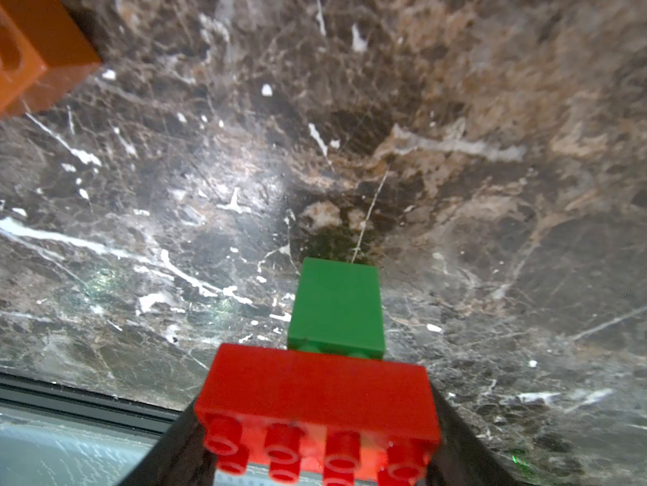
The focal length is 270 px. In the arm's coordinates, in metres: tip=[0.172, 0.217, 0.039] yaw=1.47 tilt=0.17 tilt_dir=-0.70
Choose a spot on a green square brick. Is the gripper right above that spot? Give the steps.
Green square brick: at (335, 325)
Going straight down, the gripper lands at: (319, 396)
Gap right in the image ≈ 0.004 m
Gap up in the image ≈ 0.022 m
Image right, in the arm's axes = (cos(yaw), sin(yaw)) = (cos(1.47), sin(1.47)) = (0.101, 0.995)
Image up, in the arm's axes = (-sin(yaw), cos(yaw)) = (-0.995, 0.101)
Move = gap right × image right + gap up × image up = 0.004 × (0.101, 0.995) + 0.022 × (-0.995, 0.101) = (-0.021, 0.006) m
Target = tip + move = (0.172, 0.217) + (-0.021, 0.006) = (0.151, 0.223) m
Distance to move = √((-0.021)² + 0.006²) = 0.022 m
Lined up (within 0.02 m)? 0.022 ≥ 0.02, so no
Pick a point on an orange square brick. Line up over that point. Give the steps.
Orange square brick: at (12, 54)
Going straight down, the gripper lands at: (319, 396)
Gap right in the image ≈ -0.079 m
Gap up in the image ≈ 0.093 m
Image right, in the arm's axes = (cos(yaw), sin(yaw)) = (cos(1.47), sin(1.47)) = (0.101, 0.995)
Image up, in the arm's axes = (-sin(yaw), cos(yaw)) = (-0.995, 0.101)
Move = gap right × image right + gap up × image up = -0.079 × (0.101, 0.995) + 0.093 × (-0.995, 0.101) = (-0.101, -0.069) m
Target = tip + move = (0.172, 0.217) + (-0.101, -0.069) = (0.071, 0.148) m
Distance to move = √((-0.101)² + (-0.069)²) = 0.122 m
Lined up to begin with (within 0.02 m)? 0.122 ≥ 0.02, so no
